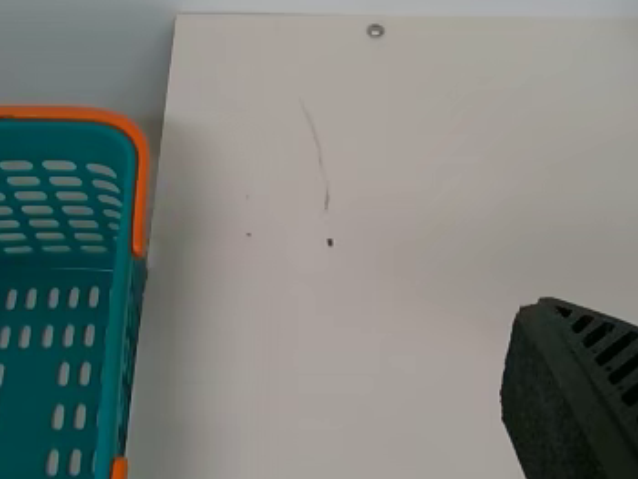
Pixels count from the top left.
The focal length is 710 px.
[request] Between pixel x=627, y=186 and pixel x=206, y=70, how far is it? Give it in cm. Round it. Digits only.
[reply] 35
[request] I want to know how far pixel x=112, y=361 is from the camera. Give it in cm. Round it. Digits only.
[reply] 39
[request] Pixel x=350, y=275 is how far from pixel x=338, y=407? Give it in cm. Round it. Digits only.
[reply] 10
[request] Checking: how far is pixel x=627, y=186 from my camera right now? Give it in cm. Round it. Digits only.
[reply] 55
